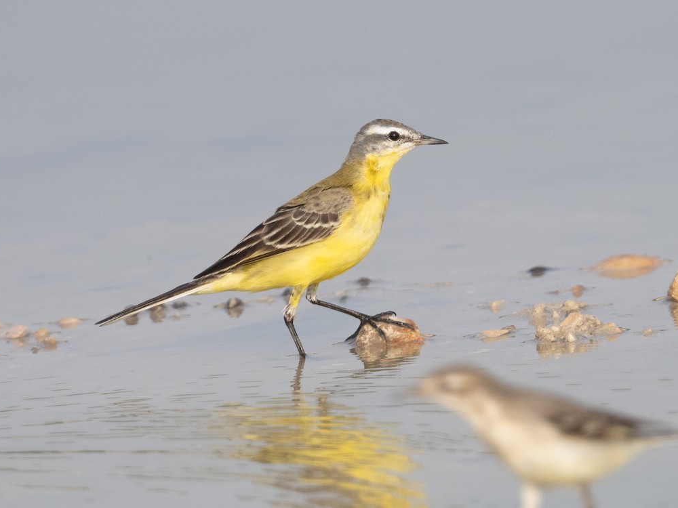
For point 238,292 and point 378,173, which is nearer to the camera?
point 378,173

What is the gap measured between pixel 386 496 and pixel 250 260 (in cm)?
524

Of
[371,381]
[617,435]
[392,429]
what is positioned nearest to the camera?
[617,435]

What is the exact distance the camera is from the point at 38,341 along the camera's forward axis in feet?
35.3

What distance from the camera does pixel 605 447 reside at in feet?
14.1

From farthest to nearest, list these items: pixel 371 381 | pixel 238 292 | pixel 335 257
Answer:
pixel 238 292 → pixel 335 257 → pixel 371 381

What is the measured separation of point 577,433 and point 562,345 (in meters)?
4.24

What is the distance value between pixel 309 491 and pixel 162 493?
714mm

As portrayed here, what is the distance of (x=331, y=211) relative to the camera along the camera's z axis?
1034 centimetres

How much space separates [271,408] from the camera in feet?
24.6

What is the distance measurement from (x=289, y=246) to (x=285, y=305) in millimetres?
1182

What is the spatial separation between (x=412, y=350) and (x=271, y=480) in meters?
3.47

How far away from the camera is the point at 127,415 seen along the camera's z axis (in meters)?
7.44

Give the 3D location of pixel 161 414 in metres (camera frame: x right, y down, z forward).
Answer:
(-1.11, 1.00, 7.45)

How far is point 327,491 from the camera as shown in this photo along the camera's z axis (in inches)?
220

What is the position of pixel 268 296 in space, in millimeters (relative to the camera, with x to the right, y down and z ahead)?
(-741, 448, 12644)

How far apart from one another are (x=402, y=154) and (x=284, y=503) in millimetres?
6121

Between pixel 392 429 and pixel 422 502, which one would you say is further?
pixel 392 429

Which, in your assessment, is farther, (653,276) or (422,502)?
(653,276)

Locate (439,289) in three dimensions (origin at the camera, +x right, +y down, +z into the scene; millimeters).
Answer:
(963, 343, 11537)

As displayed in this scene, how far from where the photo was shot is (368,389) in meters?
7.71

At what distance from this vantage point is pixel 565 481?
4470 mm

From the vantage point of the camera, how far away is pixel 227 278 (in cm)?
1049
